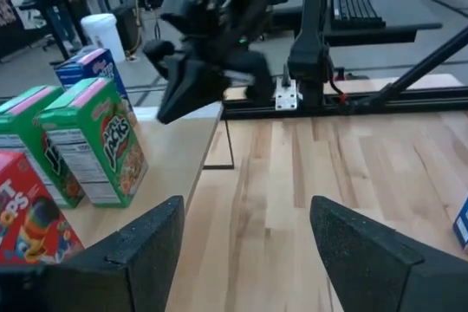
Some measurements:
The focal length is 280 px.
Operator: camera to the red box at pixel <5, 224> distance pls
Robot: 18.7 centimetres
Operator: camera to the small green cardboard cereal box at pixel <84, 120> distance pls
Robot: 25.2 centimetres
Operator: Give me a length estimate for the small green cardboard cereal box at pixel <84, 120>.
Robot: 12.9 centimetres
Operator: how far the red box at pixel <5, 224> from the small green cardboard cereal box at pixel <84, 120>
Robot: 10.5 centimetres
